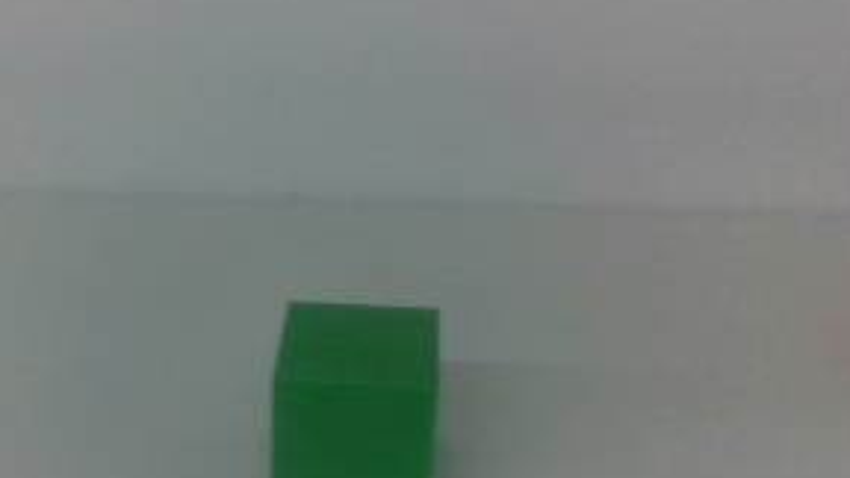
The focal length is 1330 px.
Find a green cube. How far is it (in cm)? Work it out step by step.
Location: (355, 367)
Endpoints: (275, 405), (434, 415)
Size in the image = sqrt((434 - 275)**2 + (415 - 405)**2) = 159 px
True size ~ 4.8 cm
Distance from the camera = focal length * true size / size in the image = 1330 * 4.8 / 159 = 40.2 cm
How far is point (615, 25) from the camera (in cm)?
60.0
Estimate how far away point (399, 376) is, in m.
0.404
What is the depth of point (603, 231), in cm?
61.3
